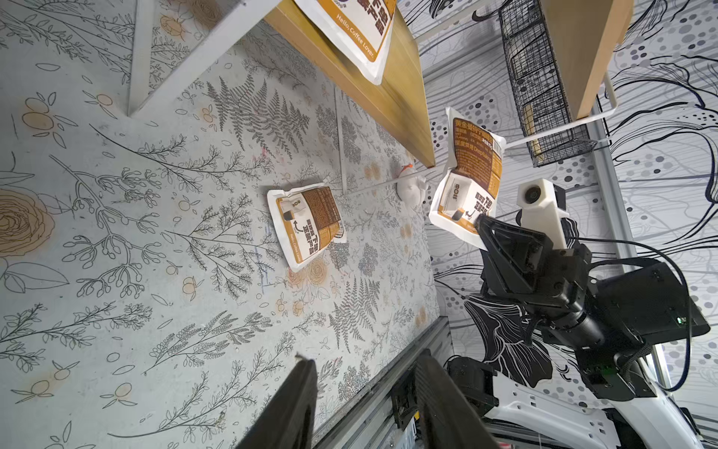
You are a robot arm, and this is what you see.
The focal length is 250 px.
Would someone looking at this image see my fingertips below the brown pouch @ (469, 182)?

Yes

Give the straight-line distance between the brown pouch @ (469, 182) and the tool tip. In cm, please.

Around 18.5 centimeters

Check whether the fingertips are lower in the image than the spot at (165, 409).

No

